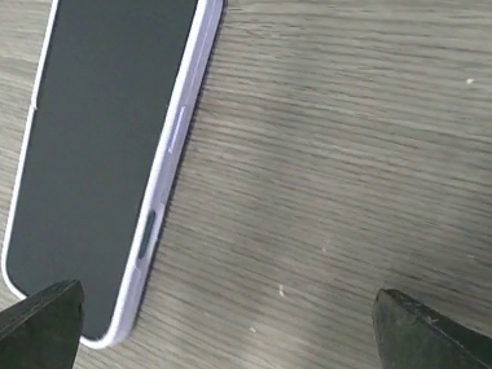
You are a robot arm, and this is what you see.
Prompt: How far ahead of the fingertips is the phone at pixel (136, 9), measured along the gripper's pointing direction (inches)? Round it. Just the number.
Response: 4

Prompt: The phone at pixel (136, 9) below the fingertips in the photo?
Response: no

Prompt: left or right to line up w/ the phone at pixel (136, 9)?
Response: left

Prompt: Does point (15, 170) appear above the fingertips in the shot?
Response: yes

